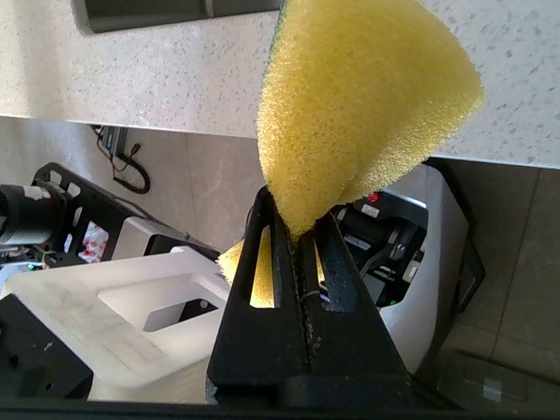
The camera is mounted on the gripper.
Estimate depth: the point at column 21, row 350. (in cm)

21.5

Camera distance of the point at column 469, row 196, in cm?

106.3

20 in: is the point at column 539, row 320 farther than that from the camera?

yes

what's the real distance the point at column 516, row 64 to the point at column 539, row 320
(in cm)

110.5

